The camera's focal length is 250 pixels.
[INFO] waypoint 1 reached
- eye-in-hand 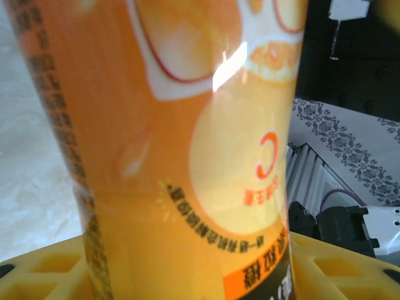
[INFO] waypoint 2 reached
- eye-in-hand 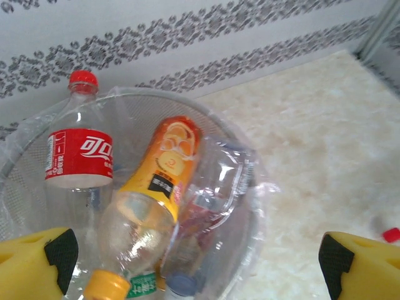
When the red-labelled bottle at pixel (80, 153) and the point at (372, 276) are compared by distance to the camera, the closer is the point at (372, 276).
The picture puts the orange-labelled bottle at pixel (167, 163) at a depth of 9.6 inches.
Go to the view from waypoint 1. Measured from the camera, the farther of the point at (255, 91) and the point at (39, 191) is the point at (39, 191).
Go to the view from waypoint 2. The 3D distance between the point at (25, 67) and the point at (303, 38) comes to 24.8 inches.
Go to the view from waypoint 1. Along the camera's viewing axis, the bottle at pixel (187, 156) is 1.9 inches out.
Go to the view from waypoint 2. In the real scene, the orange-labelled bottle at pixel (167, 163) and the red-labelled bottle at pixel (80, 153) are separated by 3.2 inches, point to point.
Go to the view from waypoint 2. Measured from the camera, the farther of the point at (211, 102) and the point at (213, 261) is the point at (211, 102).
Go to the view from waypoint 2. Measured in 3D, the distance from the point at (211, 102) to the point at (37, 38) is 15.7 inches.
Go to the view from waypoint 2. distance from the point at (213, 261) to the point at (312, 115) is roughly 20.9 inches
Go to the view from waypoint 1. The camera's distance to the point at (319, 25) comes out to 5.0 inches.
